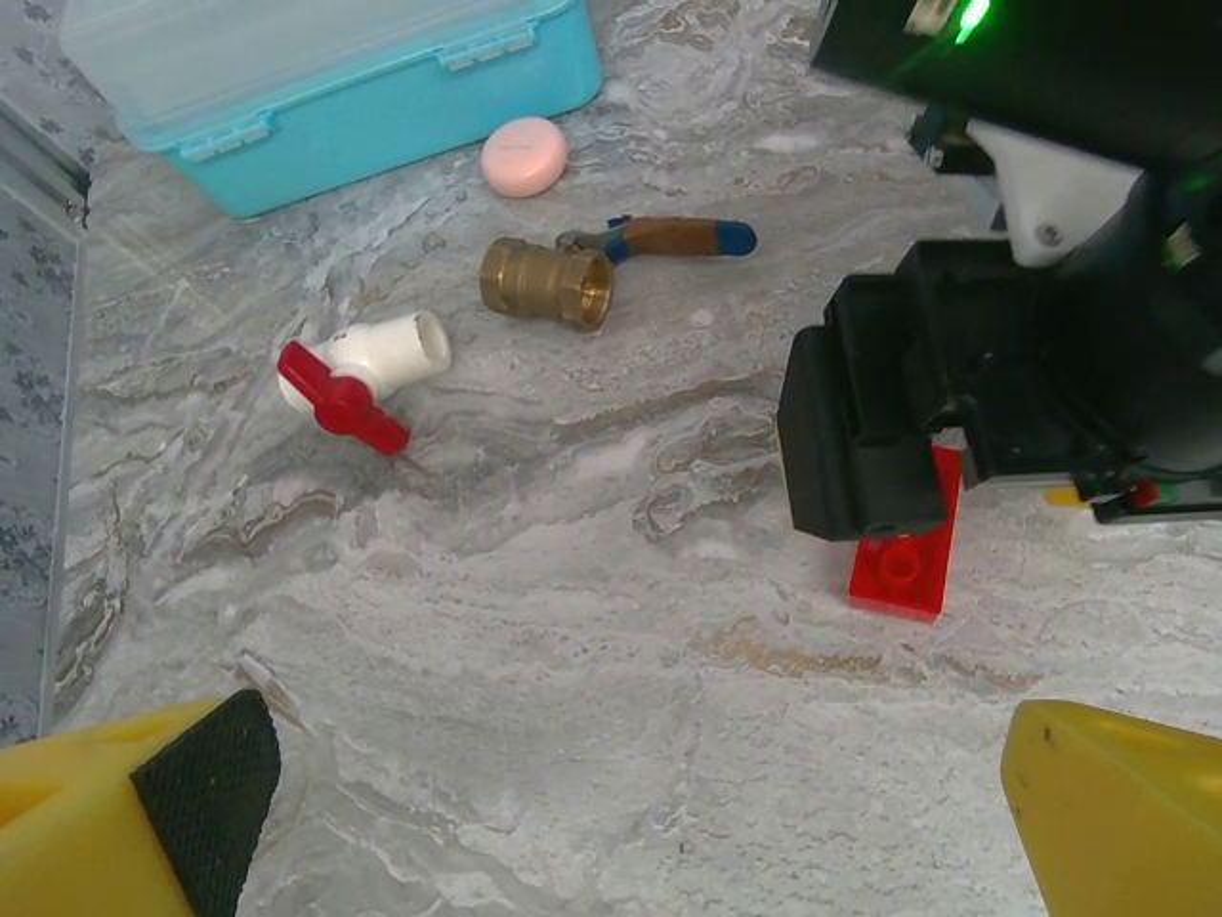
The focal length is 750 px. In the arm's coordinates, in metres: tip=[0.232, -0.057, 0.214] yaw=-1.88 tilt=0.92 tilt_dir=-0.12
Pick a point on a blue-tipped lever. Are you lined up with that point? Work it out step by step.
Blue-tipped lever: pixel (673, 237)
Spot straight below the gripper: (763, 792)
Gap right in the image ≈ -0.023 m
Gap up in the image ≈ 0.248 m
Image right, in the arm's axes = (cos(yaw), sin(yaw)) = (cos(-1.88), sin(-1.88)) = (-0.304, -0.953)
Image up, in the arm's axes = (-sin(yaw), cos(yaw)) = (0.953, -0.304)
Move = gap right × image right + gap up × image up = -0.023 × (-0.304, -0.953) + 0.248 × (0.953, -0.304) = (0.243, -0.053) m
Target = tip + move = (0.232, -0.057) + (0.243, -0.053) = (0.475, -0.110) m
Length of the move = √(0.243² + (-0.053)²) = 0.249 m
Lined up (within 0.02 m)? 0.249 ≥ 0.02, so no
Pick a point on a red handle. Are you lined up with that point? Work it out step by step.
Red handle: pixel (344, 404)
Spot straight below the gripper: (763, 792)
Gap right in the image ≈ -0.169 m
Gap up in the image ≈ 0.158 m
Image right, in the arm's axes = (cos(yaw), sin(yaw)) = (cos(-1.88), sin(-1.88)) = (-0.304, -0.953)
Image up, in the arm's axes = (-sin(yaw), cos(yaw)) = (0.953, -0.304)
Move = gap right × image right + gap up × image up = -0.169 × (-0.304, -0.953) + 0.158 × (0.953, -0.304) = (0.202, 0.113) m
Target = tip + move = (0.232, -0.057) + (0.202, 0.113) = (0.434, 0.056) m
Length of the move = √(0.202² + 0.113²) = 0.231 m
Lined up (within 0.02 m)? 0.231 ≥ 0.02, so no
